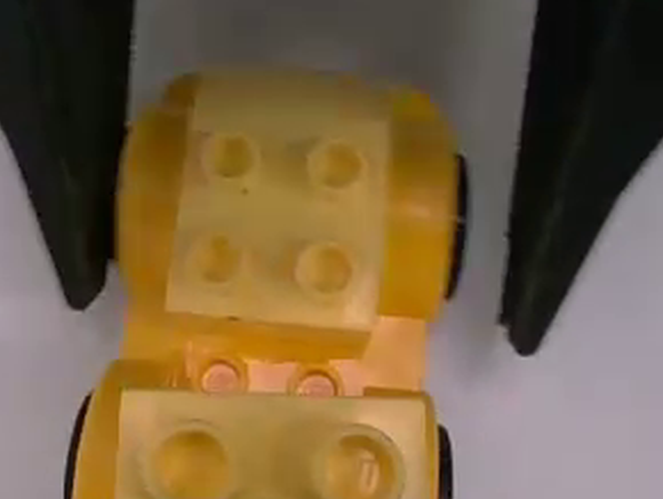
Looking at this photo, what's the depth of the point at x=24, y=49 (centimeters)?
=> ~11.9 centimetres
Give me the range from the camera to the point at x=618, y=230. Use centimeters.
=> ~17.7 centimetres
Estimate the distance from the camera to the point at x=282, y=78. Use centimeters.
=> ~14.7 centimetres
need distance the point at x=282, y=78 to the point at x=216, y=431
Use centimeters.
=> ~7.4 centimetres
Looking at this photo, what's the depth of the point at x=46, y=465 (centimeters)?
=> ~16.3 centimetres
Estimate the distance from the camera to the point at x=177, y=488. Use centimeters.
=> ~8.9 centimetres
From where the camera sits, does the point at x=412, y=97 lie nearer than the point at x=216, y=431? Yes or no?
=> No
